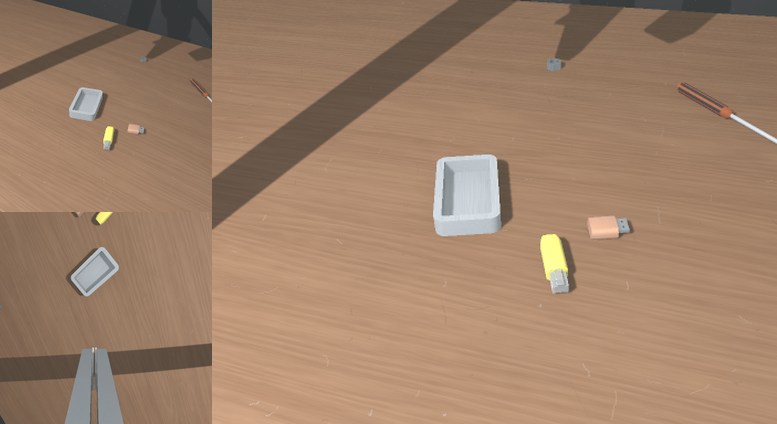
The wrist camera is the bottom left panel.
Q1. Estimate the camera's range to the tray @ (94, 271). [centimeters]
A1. 34.1 centimeters

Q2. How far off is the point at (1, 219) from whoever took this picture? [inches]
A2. 13.4 inches

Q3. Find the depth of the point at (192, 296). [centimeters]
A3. 33.3 centimeters

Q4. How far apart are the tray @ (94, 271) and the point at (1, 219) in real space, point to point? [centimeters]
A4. 23.0 centimeters

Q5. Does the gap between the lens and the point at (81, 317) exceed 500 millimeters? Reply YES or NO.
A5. NO

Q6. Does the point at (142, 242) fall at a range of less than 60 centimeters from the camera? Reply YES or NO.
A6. YES

